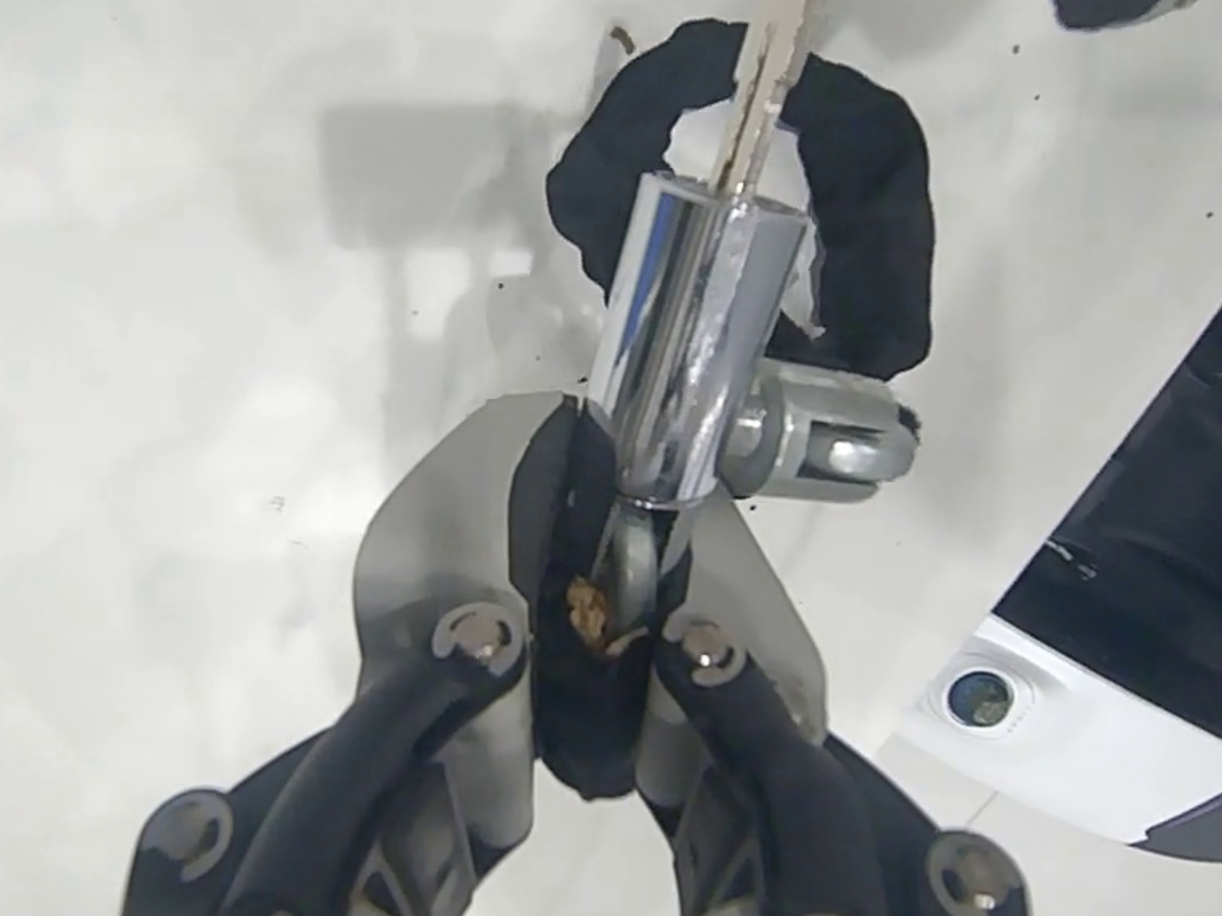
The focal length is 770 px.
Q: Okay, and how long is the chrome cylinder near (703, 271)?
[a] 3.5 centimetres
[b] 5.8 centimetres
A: a
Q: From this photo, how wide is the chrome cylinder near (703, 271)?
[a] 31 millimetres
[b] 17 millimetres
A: b
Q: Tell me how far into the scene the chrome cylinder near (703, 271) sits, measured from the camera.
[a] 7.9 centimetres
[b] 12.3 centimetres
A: a
